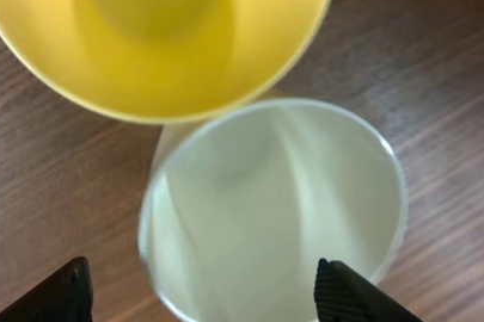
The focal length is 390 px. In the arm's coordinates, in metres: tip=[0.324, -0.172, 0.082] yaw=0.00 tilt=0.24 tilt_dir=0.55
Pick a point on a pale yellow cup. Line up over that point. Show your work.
Pale yellow cup: at (158, 16)
Going straight down, the gripper lands at: (174, 151)
Offset right in the picture: about -0.005 m
Offset up in the picture: about 0.061 m
Picture right, in the arm's axes = (cos(yaw), sin(yaw)) = (cos(0.00), sin(0.00)) = (1.000, 0.000)
Picture up, in the arm's axes = (-sin(yaw), cos(yaw)) = (0.000, 1.000)
Move = offset right * picture right + offset up * picture up = -0.005 * (1.000, 0.000) + 0.061 * (0.000, 1.000) = (-0.005, 0.061) m
New position = tip + move = (0.324, -0.172) + (-0.005, 0.061) = (0.319, -0.111) m
Length of the move = sqrt((-0.005)^2 + 0.061^2) = 0.061 m
Lined up before the move (within 0.02 m)? 0.061 >= 0.02, so no
